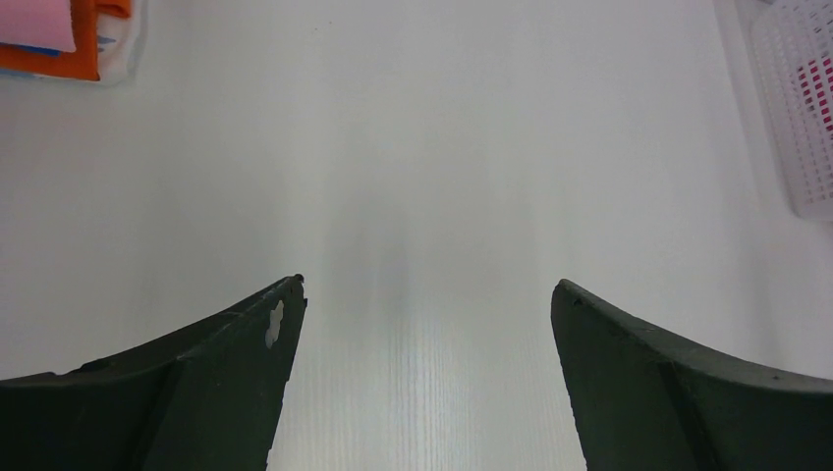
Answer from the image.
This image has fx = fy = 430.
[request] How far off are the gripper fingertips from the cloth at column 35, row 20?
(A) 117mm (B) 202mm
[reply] (B) 202mm
